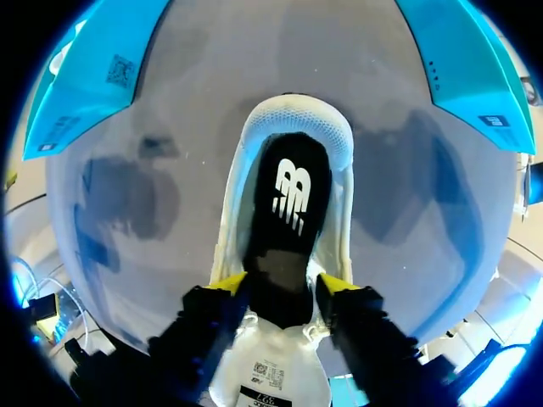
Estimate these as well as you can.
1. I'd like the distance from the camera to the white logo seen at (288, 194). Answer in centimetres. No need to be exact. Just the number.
14
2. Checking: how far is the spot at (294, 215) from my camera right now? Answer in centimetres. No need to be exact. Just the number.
14
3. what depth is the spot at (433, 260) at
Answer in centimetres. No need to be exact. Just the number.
22
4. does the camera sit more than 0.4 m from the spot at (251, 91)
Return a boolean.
False
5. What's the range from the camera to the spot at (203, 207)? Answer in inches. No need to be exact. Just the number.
7
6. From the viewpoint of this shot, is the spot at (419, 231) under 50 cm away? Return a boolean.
True
